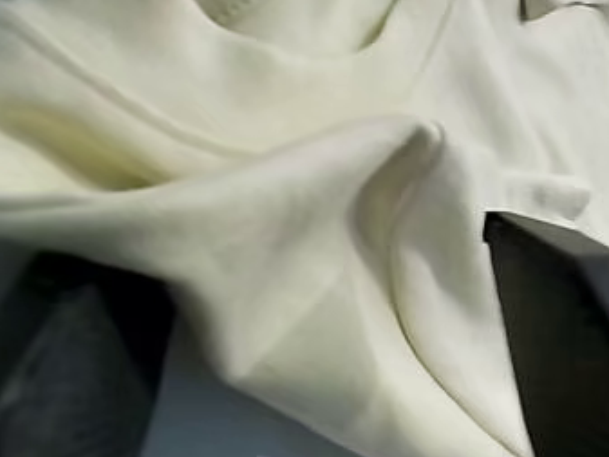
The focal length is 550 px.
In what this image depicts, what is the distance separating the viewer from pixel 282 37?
102 mm

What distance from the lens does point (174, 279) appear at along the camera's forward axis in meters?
0.072

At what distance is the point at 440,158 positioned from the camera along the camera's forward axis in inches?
4.80

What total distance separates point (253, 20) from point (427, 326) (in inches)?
3.16

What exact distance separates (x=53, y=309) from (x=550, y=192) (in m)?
0.157

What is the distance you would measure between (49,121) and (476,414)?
11.8 cm

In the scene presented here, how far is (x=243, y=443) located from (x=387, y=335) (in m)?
0.037

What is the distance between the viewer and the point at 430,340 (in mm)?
133

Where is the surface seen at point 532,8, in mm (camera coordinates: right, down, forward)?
(77, -75, 177)

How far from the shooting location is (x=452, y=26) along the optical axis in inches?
5.48

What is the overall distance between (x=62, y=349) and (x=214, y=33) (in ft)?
0.160

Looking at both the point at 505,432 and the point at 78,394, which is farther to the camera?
the point at 505,432

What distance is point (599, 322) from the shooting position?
0.065 metres

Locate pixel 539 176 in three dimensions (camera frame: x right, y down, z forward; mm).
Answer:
(76, -17, 171)

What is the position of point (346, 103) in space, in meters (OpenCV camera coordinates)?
(0.008, -0.025, 0.108)

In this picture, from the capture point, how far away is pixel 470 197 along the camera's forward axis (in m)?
0.127

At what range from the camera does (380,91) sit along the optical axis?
116 mm

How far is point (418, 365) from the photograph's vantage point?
12.9 centimetres
